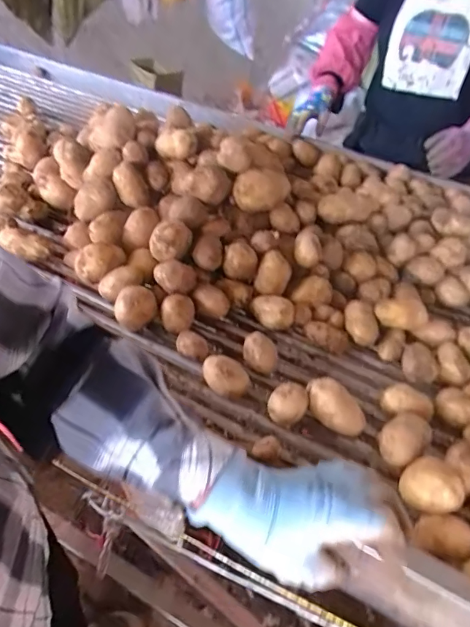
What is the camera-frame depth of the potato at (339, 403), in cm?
58.3
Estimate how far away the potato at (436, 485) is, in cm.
48.0
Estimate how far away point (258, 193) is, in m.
0.802
